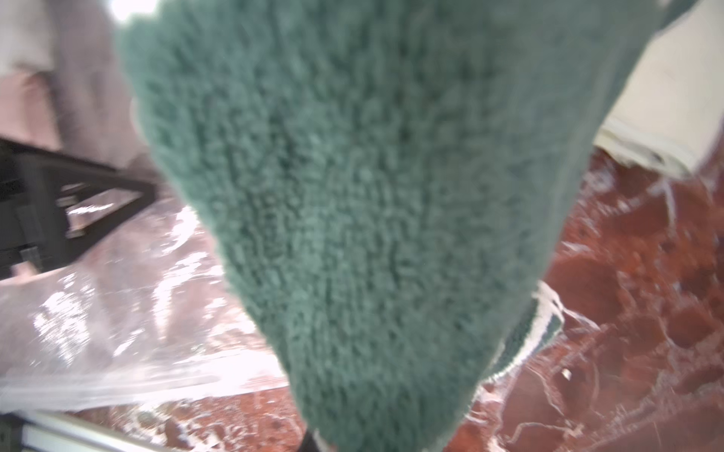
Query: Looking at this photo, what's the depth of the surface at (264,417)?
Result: 0.265 meters.
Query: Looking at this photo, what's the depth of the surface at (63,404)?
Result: 0.292 meters.
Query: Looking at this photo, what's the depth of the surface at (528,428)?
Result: 0.236 meters.
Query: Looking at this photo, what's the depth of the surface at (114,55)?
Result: 0.254 meters.
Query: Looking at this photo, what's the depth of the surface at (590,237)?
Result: 0.217 meters.
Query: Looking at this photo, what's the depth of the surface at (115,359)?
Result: 0.279 meters.
